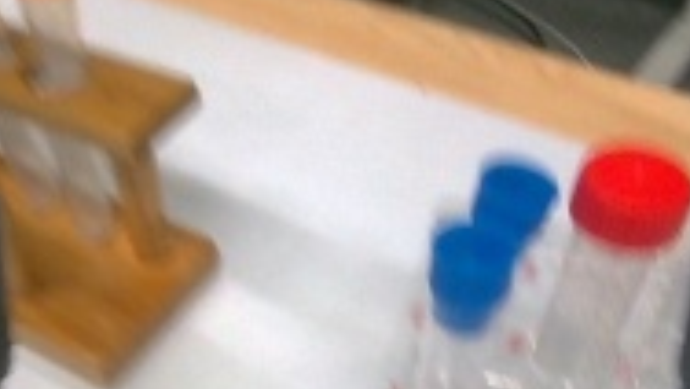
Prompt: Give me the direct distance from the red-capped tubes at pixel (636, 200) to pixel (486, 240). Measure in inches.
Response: 1.1 inches

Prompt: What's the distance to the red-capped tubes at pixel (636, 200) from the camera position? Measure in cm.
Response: 15.2 centimeters

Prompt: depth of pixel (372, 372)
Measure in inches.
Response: 10.8 inches

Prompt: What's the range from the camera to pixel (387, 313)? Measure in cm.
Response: 29.4 centimeters

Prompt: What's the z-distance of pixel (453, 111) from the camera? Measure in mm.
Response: 389 millimeters

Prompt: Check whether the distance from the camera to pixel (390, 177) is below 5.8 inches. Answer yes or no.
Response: no

